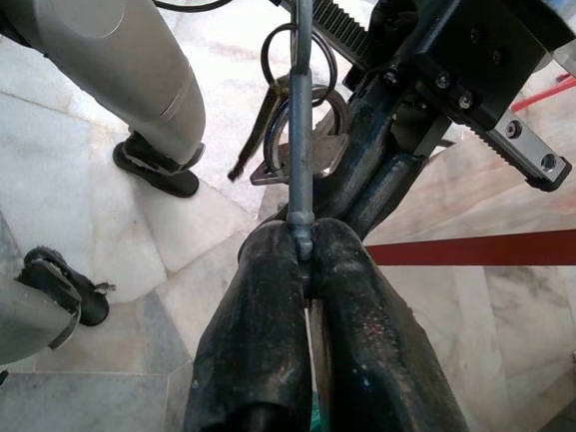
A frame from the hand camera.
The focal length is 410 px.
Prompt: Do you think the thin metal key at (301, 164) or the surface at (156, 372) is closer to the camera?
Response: The thin metal key at (301, 164).

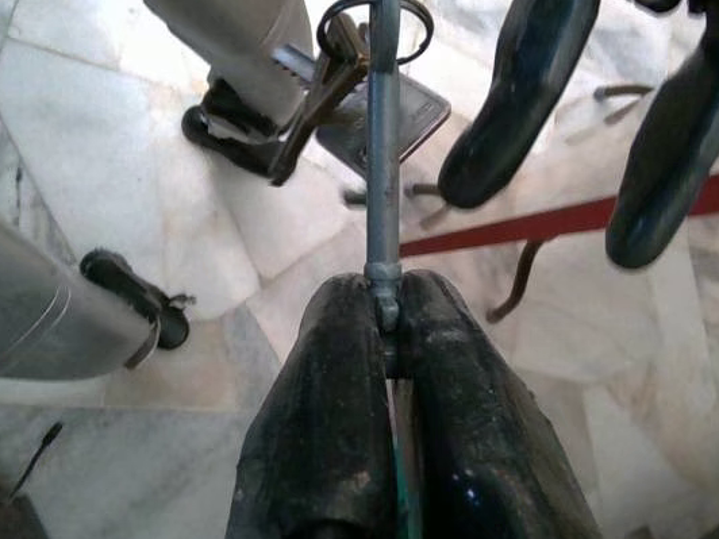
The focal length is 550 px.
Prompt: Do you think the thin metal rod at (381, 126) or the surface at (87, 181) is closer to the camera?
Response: The thin metal rod at (381, 126).

